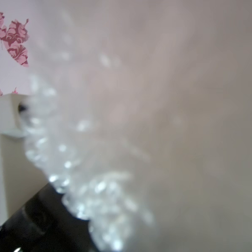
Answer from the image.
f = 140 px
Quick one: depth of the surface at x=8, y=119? Approximately 111 mm.
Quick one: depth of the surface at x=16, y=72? Approximately 504 mm.
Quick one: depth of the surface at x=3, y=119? Approximately 111 mm.
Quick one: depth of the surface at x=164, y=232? Approximately 83 mm.
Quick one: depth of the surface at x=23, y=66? Approximately 507 mm.
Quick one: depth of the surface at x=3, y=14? Approximately 472 mm.
